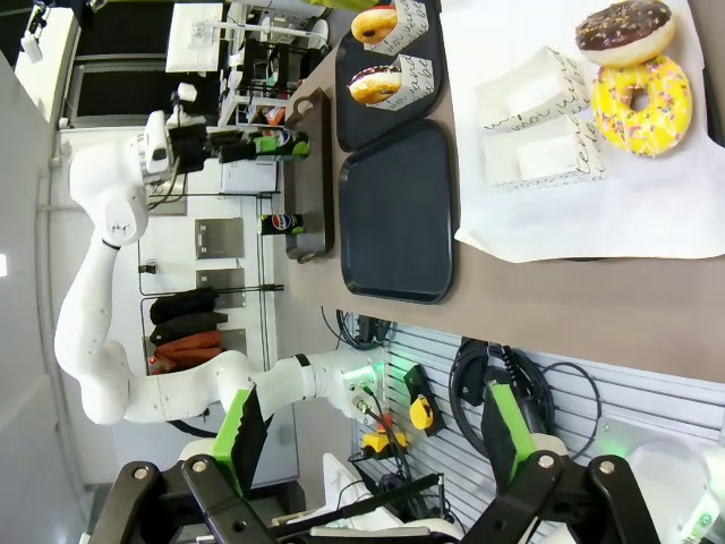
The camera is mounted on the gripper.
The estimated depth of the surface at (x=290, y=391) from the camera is 38.8 in.
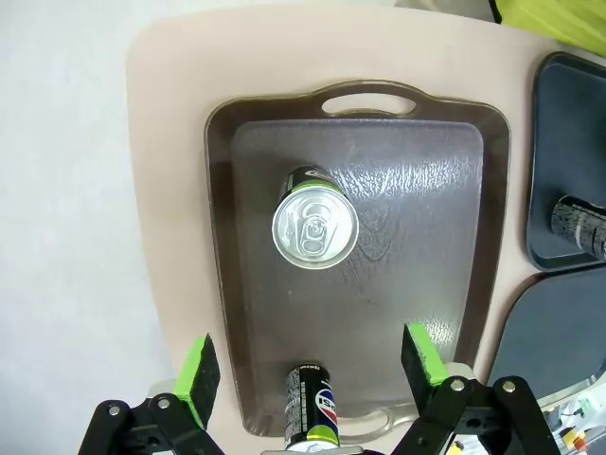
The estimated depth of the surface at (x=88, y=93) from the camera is 40.1 in.
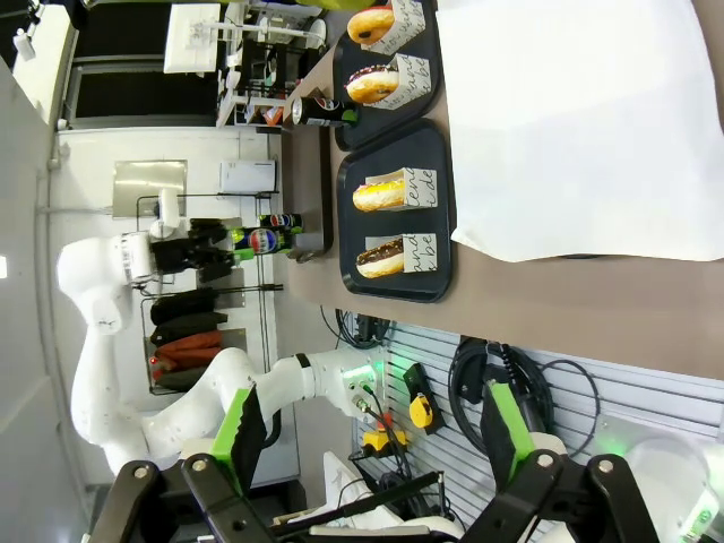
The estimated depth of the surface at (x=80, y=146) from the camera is 132.3 in.
